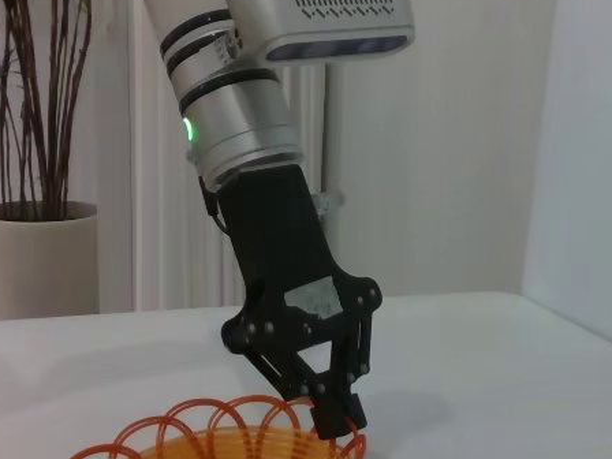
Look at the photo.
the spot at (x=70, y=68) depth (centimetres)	255.7
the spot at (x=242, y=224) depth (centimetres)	37.9
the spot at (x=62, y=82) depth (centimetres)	256.8
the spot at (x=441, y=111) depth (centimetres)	138.2
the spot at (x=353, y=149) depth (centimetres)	182.5
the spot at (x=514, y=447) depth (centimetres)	49.1
